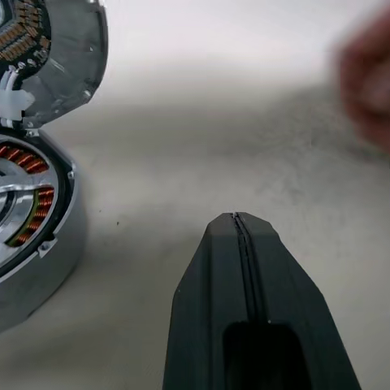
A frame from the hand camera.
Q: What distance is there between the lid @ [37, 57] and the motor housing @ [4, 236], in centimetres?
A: 7.1
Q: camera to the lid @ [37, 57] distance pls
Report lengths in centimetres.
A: 12.9
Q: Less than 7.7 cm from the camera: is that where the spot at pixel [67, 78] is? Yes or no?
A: no
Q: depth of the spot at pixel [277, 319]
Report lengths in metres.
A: 0.058
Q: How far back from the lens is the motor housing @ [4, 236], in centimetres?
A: 11.2
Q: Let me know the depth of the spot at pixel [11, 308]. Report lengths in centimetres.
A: 11.0
